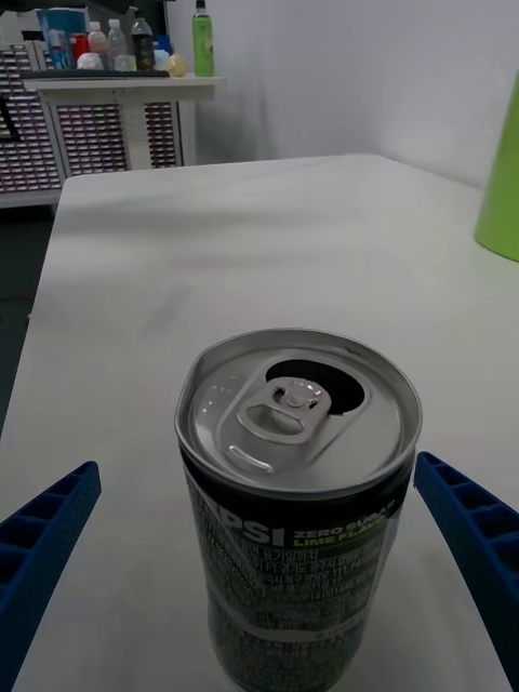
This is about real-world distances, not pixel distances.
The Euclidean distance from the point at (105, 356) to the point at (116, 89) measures 134.0 centimetres.
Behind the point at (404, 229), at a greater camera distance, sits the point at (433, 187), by 16.0 centimetres.
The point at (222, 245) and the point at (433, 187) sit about 39.4 centimetres from each other.
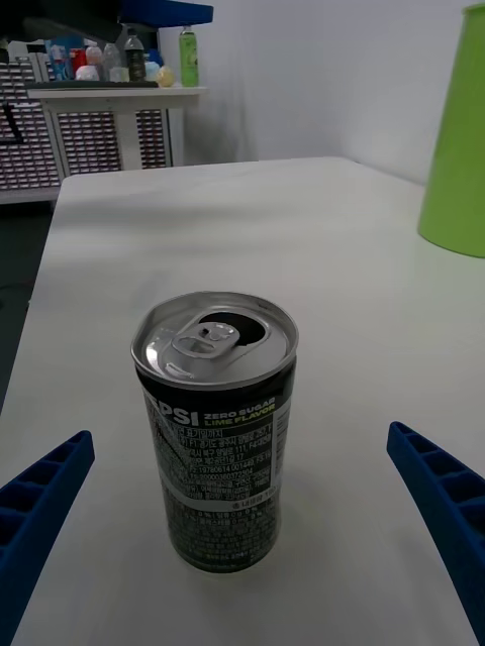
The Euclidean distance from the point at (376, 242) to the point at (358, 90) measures 54.0 centimetres.
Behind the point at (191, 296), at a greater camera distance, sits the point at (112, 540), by 2.4 centimetres.
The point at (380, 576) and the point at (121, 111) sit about 158.9 centimetres from each other.
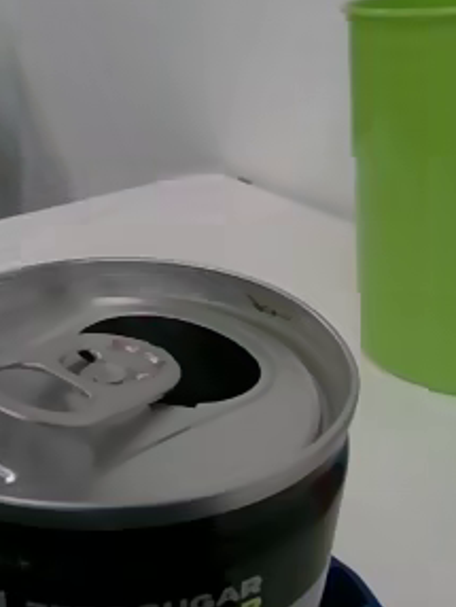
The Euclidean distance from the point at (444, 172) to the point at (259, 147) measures 49.0 centimetres.
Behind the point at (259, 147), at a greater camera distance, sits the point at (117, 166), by 35.9 centimetres.
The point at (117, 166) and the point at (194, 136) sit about 27.1 centimetres from each other.
